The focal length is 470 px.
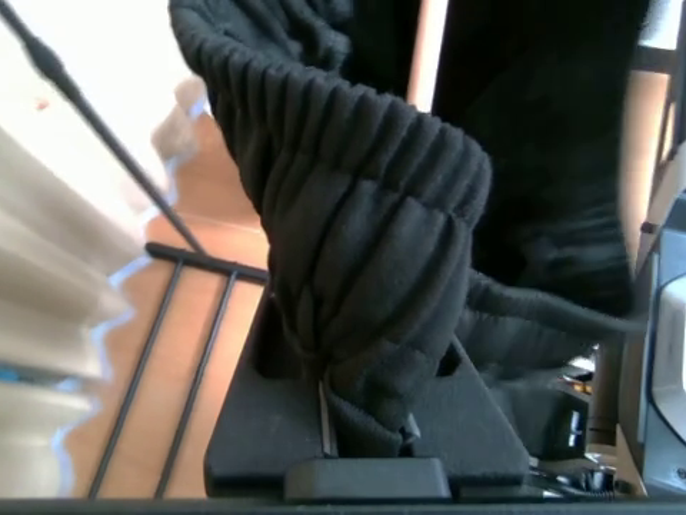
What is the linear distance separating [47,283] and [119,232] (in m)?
0.26

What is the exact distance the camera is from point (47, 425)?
3.547 ft

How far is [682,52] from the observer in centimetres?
47.6

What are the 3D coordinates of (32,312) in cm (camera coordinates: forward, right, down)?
(98.8, -70.1, 12.4)

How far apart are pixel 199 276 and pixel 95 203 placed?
357 millimetres

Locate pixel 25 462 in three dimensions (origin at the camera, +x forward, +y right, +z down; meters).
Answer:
(1.014, -0.739, 0.477)

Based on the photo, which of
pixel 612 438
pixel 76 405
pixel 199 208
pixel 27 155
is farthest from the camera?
pixel 199 208

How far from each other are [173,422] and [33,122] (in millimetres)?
782

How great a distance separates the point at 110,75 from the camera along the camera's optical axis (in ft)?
3.44

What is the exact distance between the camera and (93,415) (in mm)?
1187

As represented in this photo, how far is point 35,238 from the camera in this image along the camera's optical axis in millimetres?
959

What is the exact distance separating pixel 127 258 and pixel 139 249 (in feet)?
0.13

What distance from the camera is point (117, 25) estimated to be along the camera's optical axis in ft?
3.34

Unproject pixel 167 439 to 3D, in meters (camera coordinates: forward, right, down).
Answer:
(1.156, -0.450, 0.467)

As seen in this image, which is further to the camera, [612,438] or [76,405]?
[76,405]

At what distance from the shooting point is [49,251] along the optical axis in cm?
99.9

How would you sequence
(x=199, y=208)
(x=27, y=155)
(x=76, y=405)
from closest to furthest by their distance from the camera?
(x=27, y=155) < (x=76, y=405) < (x=199, y=208)

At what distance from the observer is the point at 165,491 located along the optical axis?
3.616 ft

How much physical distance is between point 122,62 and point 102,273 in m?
0.56

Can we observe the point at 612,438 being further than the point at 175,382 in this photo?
No

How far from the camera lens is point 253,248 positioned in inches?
52.72

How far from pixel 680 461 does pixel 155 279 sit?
1.26 meters

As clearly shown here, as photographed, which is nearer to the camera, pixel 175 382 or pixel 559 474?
pixel 559 474
